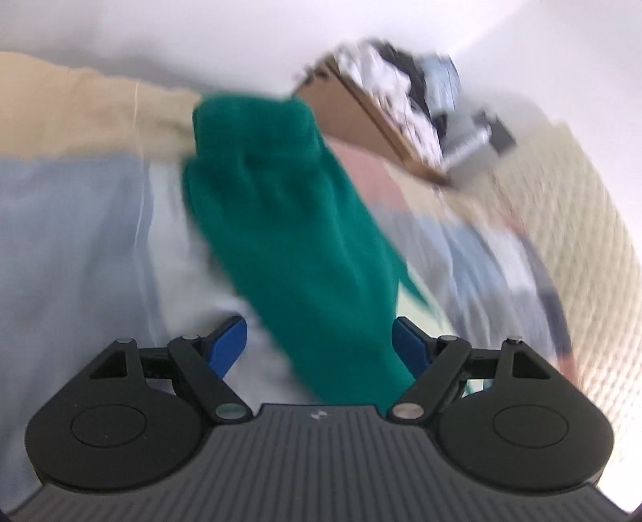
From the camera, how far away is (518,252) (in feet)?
2.158

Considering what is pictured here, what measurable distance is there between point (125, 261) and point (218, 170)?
0.089 meters

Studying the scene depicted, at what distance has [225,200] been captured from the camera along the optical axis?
0.636 feet

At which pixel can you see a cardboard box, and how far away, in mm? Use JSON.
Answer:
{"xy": [361, 120], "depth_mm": 773}

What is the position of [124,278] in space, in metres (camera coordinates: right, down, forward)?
(-0.106, 0.013, 0.136)

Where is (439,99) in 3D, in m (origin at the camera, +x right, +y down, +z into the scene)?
(0.380, -0.510, 0.864)

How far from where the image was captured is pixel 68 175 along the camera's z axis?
0.418 feet

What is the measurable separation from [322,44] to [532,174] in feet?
2.590

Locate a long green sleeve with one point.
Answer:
(289, 224)

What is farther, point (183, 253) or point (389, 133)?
point (389, 133)

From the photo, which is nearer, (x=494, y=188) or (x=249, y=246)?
(x=249, y=246)

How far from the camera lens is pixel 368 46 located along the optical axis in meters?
0.768

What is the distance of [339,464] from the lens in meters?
0.046

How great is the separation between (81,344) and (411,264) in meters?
0.363

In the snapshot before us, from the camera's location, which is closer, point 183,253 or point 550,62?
point 183,253

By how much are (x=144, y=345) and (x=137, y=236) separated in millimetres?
63

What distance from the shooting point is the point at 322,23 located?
2.277 ft

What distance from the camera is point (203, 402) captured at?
0.063 meters

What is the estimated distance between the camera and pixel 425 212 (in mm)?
549
